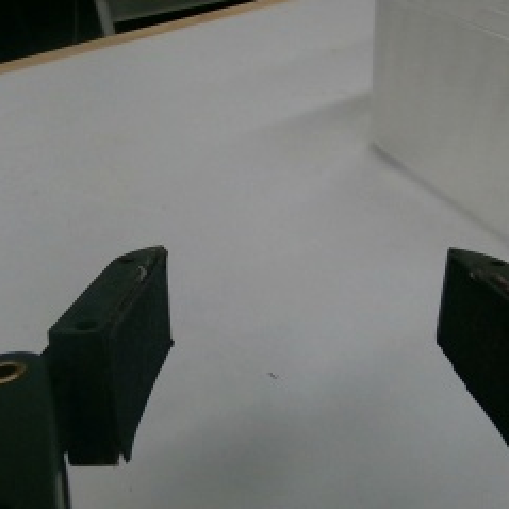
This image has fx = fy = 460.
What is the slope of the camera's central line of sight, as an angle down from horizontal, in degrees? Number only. 47
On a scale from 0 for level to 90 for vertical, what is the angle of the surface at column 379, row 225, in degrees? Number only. 0
